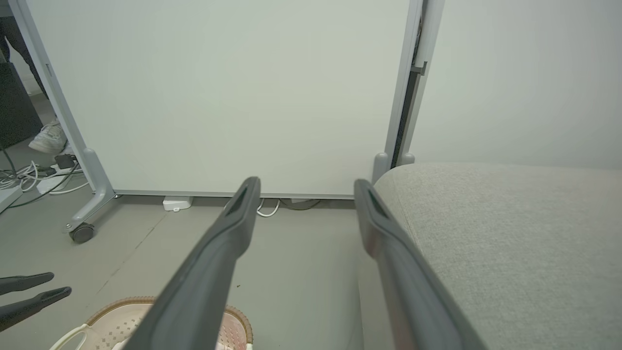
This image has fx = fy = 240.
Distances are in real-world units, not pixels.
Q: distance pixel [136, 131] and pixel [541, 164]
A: about 124.9 cm
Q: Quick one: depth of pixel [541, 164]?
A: about 70.4 cm
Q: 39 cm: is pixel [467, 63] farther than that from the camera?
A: yes
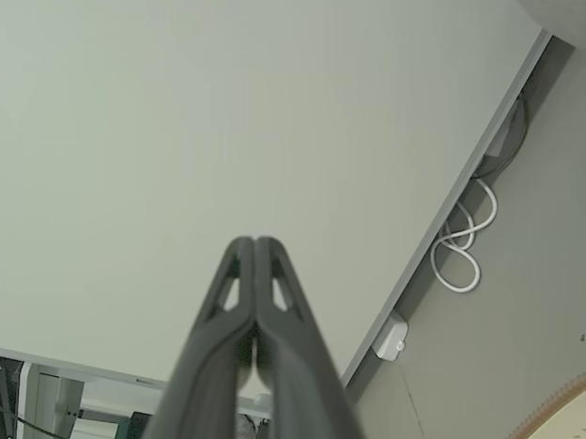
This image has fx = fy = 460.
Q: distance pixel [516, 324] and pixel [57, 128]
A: about 74.6 cm
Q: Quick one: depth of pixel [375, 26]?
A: about 65.8 cm
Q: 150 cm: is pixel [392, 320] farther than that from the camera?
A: no
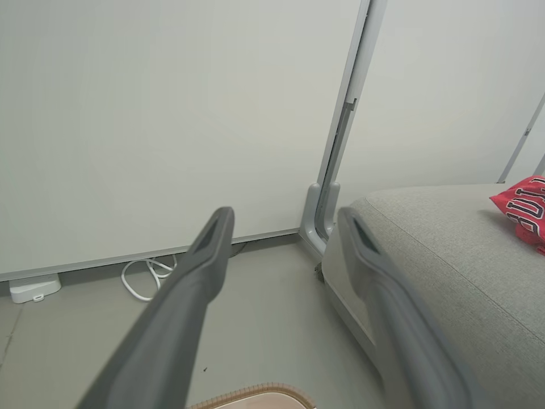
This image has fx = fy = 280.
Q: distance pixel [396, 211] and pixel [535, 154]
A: about 110.3 cm
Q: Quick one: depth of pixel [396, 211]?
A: about 51.7 cm
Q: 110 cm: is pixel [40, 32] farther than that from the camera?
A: no
